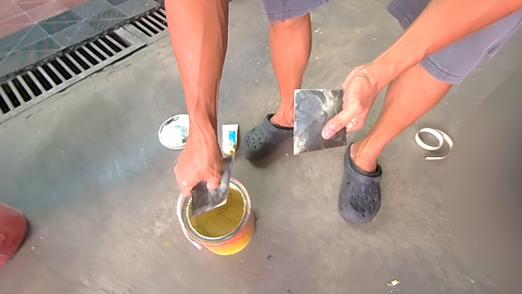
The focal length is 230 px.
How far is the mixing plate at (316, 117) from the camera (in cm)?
39.5
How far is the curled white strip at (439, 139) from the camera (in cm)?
77.8
